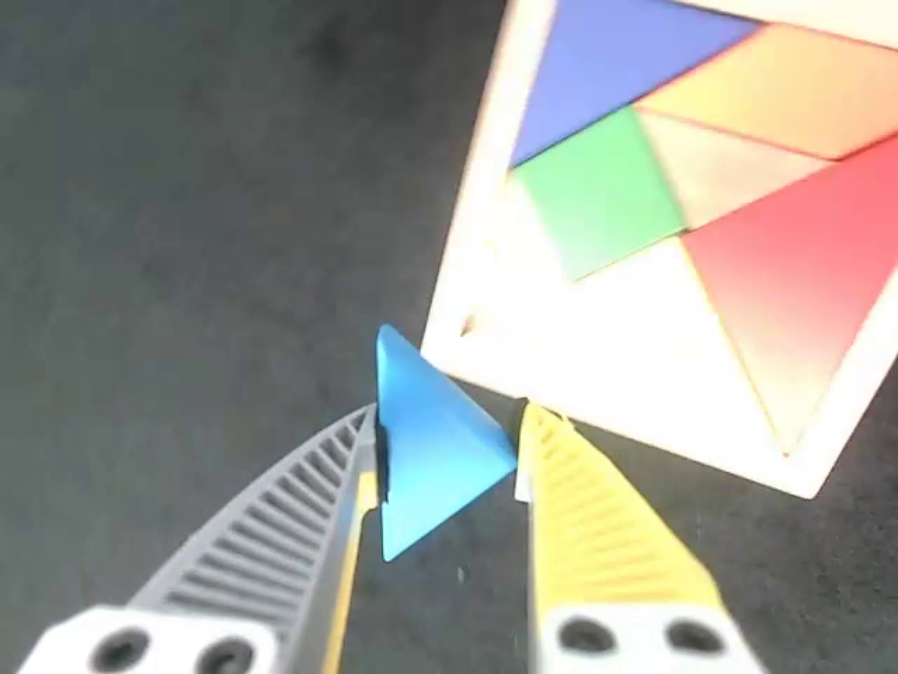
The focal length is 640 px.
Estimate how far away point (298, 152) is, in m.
0.20
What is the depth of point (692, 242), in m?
0.17
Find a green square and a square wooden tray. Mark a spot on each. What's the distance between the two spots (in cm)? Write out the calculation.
Green square: at (604, 190), depth ~ 17.3 cm
Square wooden tray: at (477, 226), depth ~ 18.8 cm
Offset across the image ~ 3.4 cm
Depth offset = 18.8 - 17.3 = 1.5 cm
Straight-line distance = sqrt(offset across the image**2 + depth offset**2) = sqrt(3.4**2 + 1.5**2) = 3.7 cm
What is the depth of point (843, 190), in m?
0.16
